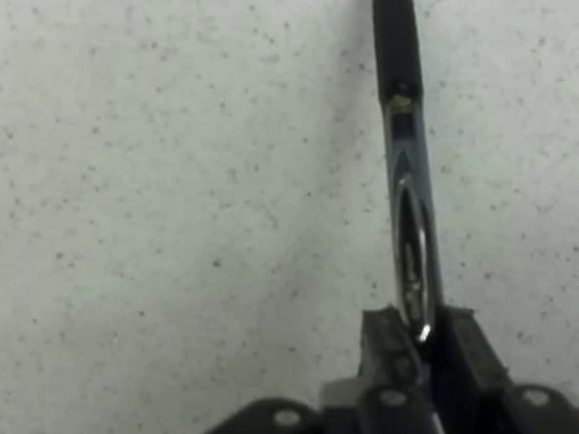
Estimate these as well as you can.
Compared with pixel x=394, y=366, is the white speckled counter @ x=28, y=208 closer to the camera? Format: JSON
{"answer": false}

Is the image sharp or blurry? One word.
Blurry

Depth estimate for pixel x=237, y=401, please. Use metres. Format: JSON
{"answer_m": 0.247}

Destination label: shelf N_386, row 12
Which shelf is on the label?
Shelf N_386

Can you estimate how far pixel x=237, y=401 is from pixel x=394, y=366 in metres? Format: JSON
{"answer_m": 0.118}

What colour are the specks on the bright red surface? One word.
White-background

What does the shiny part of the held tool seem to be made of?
It seems to be made of metal.

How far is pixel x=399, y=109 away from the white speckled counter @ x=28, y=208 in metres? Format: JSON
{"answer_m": 0.118}

